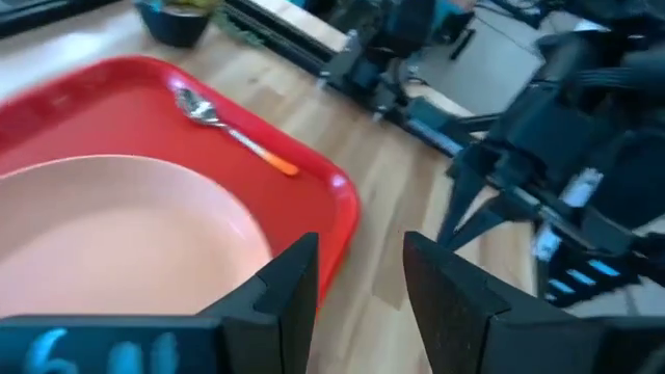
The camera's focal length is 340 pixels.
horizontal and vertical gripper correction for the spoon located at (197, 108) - left by 0.180m, up by 0.009m
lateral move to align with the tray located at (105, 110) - left by 0.270m
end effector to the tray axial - 0.287m
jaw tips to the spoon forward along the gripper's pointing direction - 0.327m
